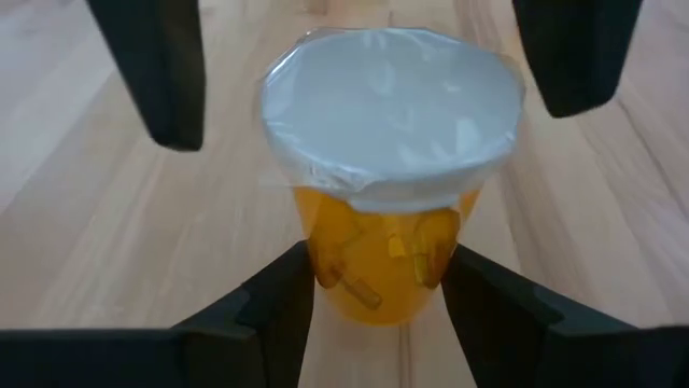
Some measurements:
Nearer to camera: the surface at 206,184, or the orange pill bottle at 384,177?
orange pill bottle at 384,177

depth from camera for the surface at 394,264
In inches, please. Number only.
2.8

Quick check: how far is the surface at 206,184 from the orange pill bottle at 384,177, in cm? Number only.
14.4

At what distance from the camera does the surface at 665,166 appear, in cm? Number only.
16.3

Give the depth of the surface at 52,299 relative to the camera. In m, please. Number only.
0.141

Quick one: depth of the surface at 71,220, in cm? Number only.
16.4

